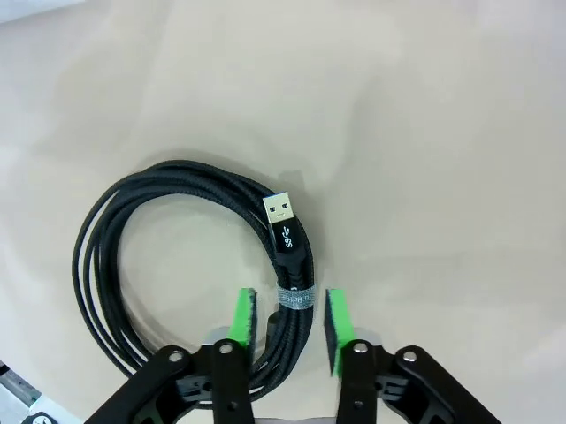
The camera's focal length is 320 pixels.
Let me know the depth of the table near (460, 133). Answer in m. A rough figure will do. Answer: Its depth is about 0.14 m.
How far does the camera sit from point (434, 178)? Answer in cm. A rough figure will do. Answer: Its depth is about 15 cm.
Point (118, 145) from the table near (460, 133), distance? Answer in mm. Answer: They're about 188 mm apart.
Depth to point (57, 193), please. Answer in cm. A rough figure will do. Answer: The depth is 19 cm.
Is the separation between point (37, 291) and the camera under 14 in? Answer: Yes
